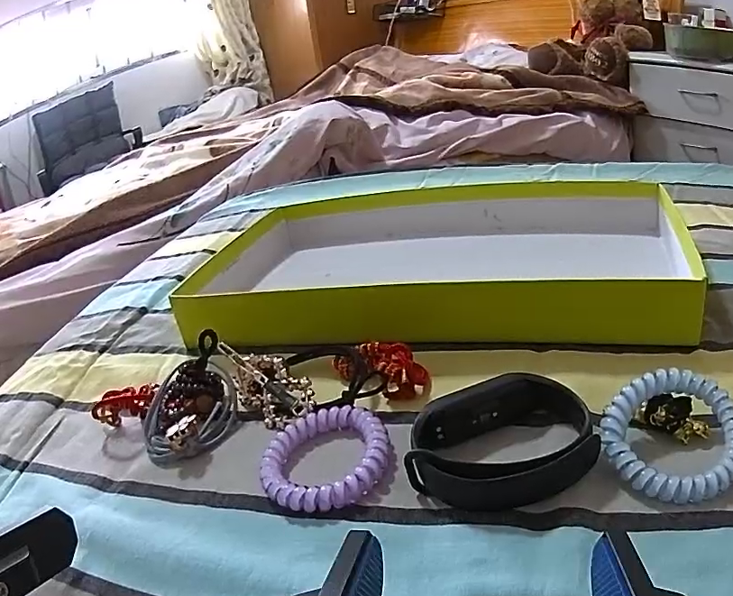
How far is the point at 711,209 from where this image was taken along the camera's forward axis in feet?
1.182

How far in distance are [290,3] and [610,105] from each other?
6.019ft

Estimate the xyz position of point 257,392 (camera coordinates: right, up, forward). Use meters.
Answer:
(-0.051, -0.042, 0.250)

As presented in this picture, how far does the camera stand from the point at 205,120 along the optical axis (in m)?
2.628

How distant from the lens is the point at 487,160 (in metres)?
1.127

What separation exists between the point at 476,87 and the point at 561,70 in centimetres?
24.7

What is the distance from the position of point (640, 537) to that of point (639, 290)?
112 millimetres

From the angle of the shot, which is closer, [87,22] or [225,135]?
[225,135]

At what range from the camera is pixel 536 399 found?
7.86 inches

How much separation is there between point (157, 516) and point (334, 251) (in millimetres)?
240

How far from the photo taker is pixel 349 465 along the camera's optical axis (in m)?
0.203

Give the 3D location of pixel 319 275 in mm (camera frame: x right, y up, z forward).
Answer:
(-31, 15, 363)

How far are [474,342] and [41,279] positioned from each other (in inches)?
28.08

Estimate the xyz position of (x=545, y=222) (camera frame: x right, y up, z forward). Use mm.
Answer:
(119, 54, 362)

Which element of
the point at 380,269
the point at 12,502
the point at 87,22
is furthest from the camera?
the point at 87,22

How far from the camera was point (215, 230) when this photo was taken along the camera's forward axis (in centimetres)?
53.3

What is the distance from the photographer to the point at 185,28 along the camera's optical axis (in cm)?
278.7

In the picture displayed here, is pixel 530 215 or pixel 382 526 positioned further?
pixel 530 215

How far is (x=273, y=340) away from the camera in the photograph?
295mm

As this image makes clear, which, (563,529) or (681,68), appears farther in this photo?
(681,68)

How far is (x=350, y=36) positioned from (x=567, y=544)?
2.668 meters

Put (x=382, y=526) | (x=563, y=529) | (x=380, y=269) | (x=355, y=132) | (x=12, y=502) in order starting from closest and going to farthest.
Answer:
(x=563, y=529), (x=382, y=526), (x=12, y=502), (x=380, y=269), (x=355, y=132)

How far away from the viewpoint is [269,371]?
9.93 inches
